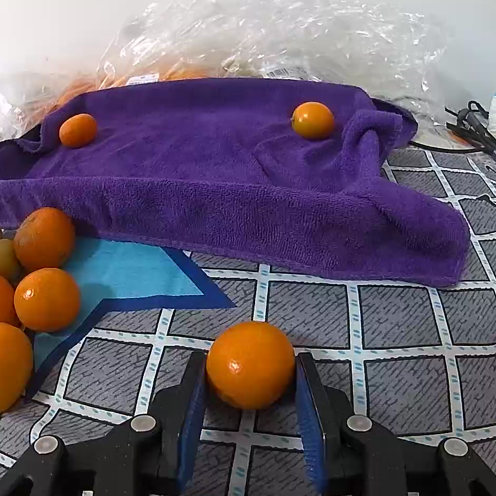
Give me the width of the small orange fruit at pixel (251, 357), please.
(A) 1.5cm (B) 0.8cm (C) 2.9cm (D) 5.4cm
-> (C)
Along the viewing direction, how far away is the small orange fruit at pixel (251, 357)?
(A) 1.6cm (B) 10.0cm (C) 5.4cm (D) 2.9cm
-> (B)
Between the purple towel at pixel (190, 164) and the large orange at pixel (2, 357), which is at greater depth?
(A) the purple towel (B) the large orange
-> (A)
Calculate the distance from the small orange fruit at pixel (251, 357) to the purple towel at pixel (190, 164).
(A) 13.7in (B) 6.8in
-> (B)
